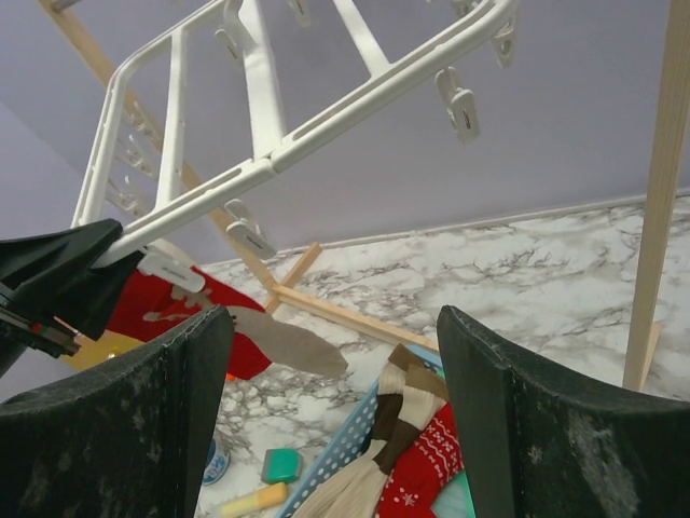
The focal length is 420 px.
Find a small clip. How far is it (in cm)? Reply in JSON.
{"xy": [458, 99], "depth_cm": 25.6}
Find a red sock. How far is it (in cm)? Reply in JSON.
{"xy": [432, 461], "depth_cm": 46.9}
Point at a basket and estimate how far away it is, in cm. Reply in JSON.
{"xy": [348, 445], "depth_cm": 52.7}
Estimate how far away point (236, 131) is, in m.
0.724
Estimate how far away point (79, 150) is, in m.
0.830
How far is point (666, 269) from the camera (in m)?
0.576
